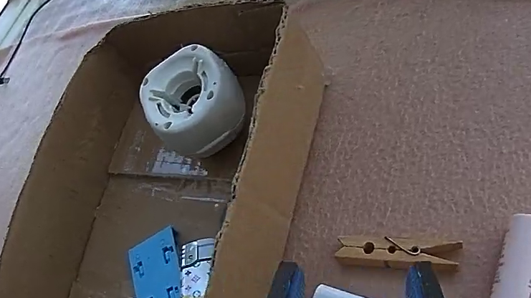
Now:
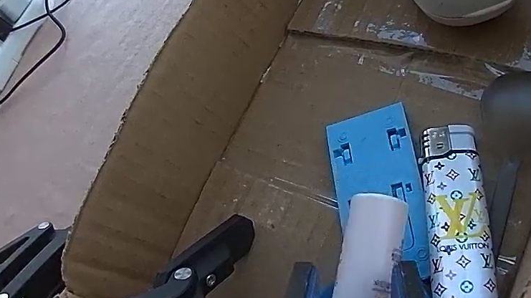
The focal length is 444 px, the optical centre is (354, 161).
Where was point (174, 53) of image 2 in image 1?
[23, 210]
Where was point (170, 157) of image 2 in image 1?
[37, 284]
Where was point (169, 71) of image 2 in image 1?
[22, 223]
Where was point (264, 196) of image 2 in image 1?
out of view
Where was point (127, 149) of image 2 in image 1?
[4, 282]
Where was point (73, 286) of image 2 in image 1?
out of view
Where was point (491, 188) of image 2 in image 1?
hidden
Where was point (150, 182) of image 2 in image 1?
out of view
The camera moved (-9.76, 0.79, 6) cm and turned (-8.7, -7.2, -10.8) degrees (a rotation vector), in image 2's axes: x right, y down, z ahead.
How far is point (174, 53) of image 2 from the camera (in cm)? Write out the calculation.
Same point in image 1: (23, 210)
Lens distortion: too large to triangulate
Estimated depth: about 18.7 cm
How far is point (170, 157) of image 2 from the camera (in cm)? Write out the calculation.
Same point in image 1: (37, 284)
Lens distortion: too large to triangulate
Estimated depth: about 19.9 cm
